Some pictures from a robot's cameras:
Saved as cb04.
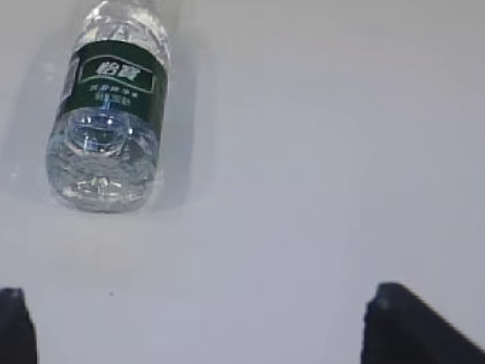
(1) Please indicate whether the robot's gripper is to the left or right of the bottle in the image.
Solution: Right
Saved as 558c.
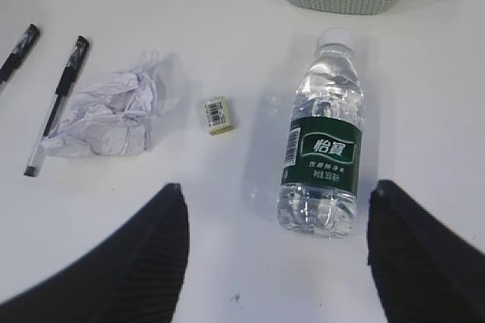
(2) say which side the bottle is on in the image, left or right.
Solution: Right
